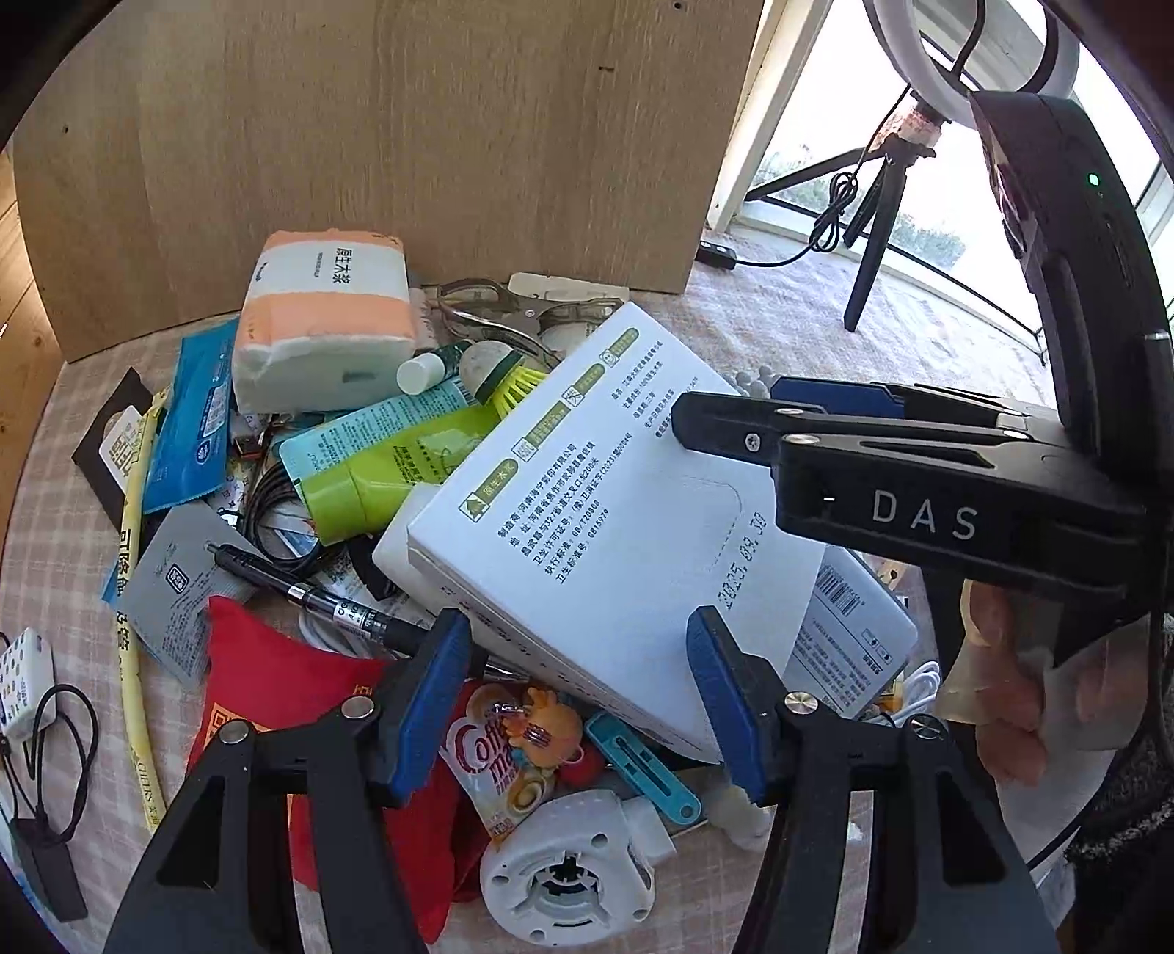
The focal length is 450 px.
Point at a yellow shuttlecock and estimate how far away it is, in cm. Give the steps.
Location: (495, 376)
Edge pixels: (474, 396), (519, 350)
Size in pixels = sqrt((519 - 474)^2 + (396 - 350)^2) = 64 px
True size: about 2.5 cm
Distance = focal length * true size / size in pixels = 450 * 2.5 / 64 = 17.6 cm
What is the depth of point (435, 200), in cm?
20.7
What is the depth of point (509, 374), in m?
0.17
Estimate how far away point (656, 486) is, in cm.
13.3
